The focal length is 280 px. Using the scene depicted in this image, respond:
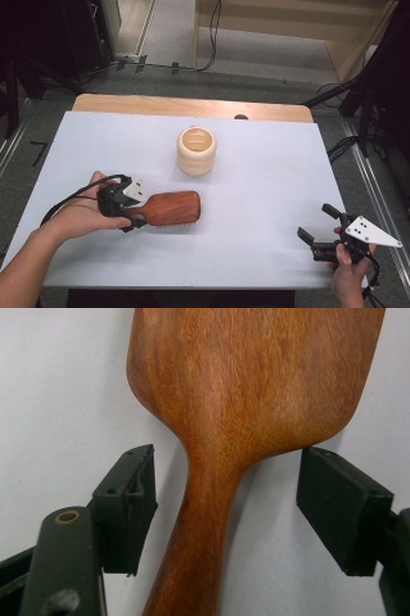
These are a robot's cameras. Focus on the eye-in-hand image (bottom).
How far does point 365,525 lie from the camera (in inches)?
2.70

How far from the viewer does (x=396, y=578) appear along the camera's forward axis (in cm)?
6.3

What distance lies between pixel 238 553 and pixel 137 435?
0.070 m

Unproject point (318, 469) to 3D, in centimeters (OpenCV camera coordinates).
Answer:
(3.4, 0.2, 8.5)

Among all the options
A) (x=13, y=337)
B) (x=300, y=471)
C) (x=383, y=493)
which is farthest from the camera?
(x=13, y=337)

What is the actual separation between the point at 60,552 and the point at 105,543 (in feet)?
0.056

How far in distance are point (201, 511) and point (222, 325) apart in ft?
0.167

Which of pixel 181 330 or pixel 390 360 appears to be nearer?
pixel 181 330

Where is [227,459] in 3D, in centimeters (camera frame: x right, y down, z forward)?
(0.6, -0.1, 7.8)

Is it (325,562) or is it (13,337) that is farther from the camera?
(13,337)

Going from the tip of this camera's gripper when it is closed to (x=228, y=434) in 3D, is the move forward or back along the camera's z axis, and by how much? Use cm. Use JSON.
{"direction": "back", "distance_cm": 3.5}

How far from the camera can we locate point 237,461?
78 mm

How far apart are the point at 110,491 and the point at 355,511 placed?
6.1 cm

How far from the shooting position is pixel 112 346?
0.136 metres

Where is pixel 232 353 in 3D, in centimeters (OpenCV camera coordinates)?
(0.7, -2.9, 7.5)

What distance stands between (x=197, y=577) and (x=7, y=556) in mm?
101

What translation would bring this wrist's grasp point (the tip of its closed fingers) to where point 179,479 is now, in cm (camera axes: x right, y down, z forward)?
(-1.9, 0.6, 1.5)

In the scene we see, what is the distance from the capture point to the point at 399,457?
0.123 meters

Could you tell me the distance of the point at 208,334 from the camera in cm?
7.4

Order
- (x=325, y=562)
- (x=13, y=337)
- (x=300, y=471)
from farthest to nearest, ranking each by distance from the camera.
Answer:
(x=13, y=337) → (x=325, y=562) → (x=300, y=471)

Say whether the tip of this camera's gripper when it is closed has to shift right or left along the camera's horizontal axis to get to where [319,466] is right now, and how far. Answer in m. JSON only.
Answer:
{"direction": "right", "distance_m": 0.027}

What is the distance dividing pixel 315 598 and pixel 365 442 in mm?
71

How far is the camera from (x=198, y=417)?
7.7 centimetres

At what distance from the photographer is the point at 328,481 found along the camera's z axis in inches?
3.17

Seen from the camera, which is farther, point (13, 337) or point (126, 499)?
point (13, 337)

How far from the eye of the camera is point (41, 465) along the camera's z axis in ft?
0.428

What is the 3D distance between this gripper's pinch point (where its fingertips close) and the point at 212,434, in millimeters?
36
